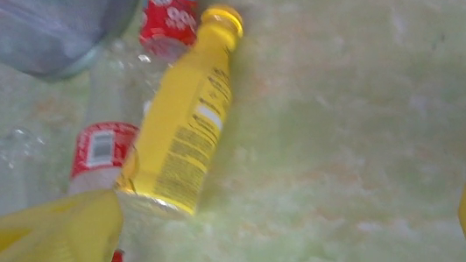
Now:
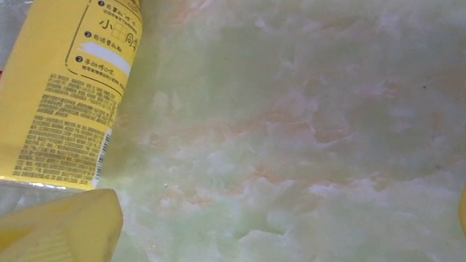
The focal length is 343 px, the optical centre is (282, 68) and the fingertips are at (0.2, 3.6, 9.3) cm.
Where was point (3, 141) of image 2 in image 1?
[147, 169]
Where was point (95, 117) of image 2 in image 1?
[201, 160]
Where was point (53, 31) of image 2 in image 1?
[180, 96]
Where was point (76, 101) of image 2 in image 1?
[192, 147]
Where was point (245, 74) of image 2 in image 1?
[308, 137]
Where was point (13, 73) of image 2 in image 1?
[152, 123]
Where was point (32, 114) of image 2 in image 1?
[165, 152]
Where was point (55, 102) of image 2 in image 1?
[179, 146]
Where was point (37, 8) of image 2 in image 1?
[167, 80]
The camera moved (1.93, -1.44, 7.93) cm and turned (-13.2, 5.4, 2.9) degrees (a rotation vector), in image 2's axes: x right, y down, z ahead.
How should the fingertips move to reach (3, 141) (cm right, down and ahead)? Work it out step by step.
Same point in image 1: (147, 169)
Lens distortion: small
Corrected for the turn = (147, 169) rotated by (13.2, -5.4, -2.9) degrees = (118, 97)
Shift in x = 118 - 3 = 115 px
Pixels from centre = 118 - 282 = -164 px
Depth = (focal length × move right - pixels from centre × move ahead) / shift = (343 × 1.93 - (-164) × 7.93) / 115 = (661.99 - (-1300.52)) / 115 = 1962.51 / 115 = 17.1 cm
Right of the camera ≈ -14.1 cm
Down from the camera ≈ 3.7 cm
Offset = (right, down, depth) - fingertips = (-14.1, 3.7, 17.1) - (0.2, 3.6, 9.3) = (-14.3, 0.1, 7.8) cm
Is that point where the fingertips would close? no
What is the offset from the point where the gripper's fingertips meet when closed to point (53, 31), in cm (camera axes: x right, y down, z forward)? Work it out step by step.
Same point in image 1: (180, 96)
Lens distortion: small
Corrected for the turn = (180, 96) rotated by (13.2, -5.4, -2.9) degrees = (142, 22)
Shift in x = 142 - 53 = 89 px
Pixels from centre = 142 - 282 = -140 px
Depth = (focal length × move right - pixels from centre × move ahead) / shift = (343 × 1.93 - (-140) × 7.93) / 89 = (661.99 - (-1110.2)) / 89 = 1772.19 / 89 = 19.9 cm
Right of the camera ≈ -13.5 cm
Down from the camera ≈ -2.2 cm
Offset = (right, down, depth) - fingertips = (-13.5, -2.2, 19.9) - (0.2, 3.6, 9.3) = (-13.7, -5.8, 10.6) cm
Is that point where the fingertips would close? no
